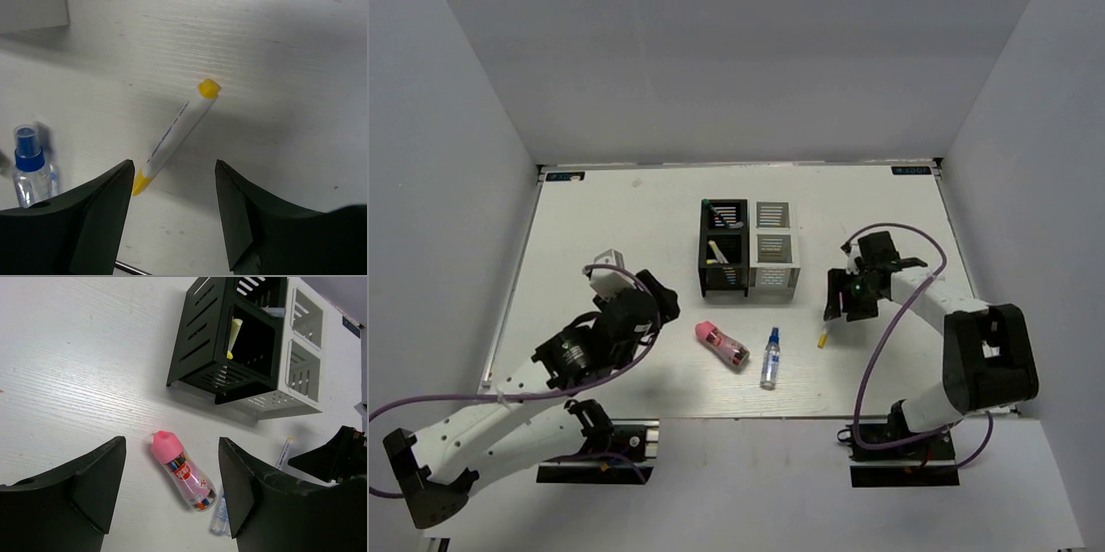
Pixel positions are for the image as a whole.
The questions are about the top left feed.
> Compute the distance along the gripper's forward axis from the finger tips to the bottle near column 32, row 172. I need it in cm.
2.5 cm
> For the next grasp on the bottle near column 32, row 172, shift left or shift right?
left
